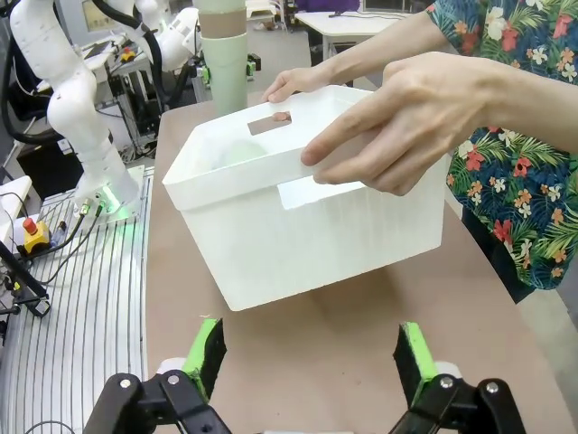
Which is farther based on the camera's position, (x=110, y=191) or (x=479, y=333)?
(x=110, y=191)

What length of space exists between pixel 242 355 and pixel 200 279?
0.158 m

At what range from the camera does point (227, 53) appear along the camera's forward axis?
1.714 feet

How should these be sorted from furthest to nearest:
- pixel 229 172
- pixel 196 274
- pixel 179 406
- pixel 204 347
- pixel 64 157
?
pixel 64 157, pixel 196 274, pixel 229 172, pixel 204 347, pixel 179 406

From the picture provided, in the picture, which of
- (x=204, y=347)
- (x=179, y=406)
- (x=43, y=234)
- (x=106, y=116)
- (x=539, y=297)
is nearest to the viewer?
(x=179, y=406)

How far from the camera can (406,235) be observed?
1.117ft

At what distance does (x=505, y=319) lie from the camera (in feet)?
1.436

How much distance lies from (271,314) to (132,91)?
261.3 centimetres

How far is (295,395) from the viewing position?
39.7 centimetres

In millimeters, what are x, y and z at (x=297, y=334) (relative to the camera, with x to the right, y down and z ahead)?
(11, 156, 457)

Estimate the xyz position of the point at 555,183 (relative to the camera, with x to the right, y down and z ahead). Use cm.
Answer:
(45.7, -7.8, 41.8)

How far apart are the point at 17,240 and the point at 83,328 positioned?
1.696 ft

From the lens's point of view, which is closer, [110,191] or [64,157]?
[110,191]

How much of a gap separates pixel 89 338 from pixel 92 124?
1.707 feet

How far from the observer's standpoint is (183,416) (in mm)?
77

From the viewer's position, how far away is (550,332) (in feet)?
4.130

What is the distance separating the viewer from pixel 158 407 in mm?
85

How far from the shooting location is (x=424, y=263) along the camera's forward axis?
525mm

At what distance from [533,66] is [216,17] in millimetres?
533

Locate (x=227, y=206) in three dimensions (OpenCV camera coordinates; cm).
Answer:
(-5.7, -2.0, 28.9)

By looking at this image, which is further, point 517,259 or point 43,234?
point 43,234

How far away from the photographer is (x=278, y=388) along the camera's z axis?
0.406 meters

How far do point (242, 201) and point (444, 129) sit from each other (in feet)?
0.587
